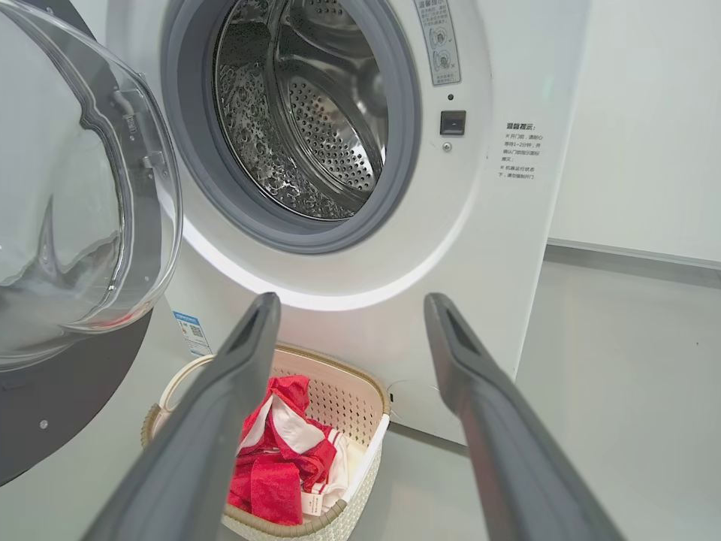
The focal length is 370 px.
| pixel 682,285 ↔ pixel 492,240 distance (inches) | 33 |
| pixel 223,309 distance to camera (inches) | 23 |
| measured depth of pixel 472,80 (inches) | 13 |
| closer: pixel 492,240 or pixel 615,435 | pixel 492,240 |
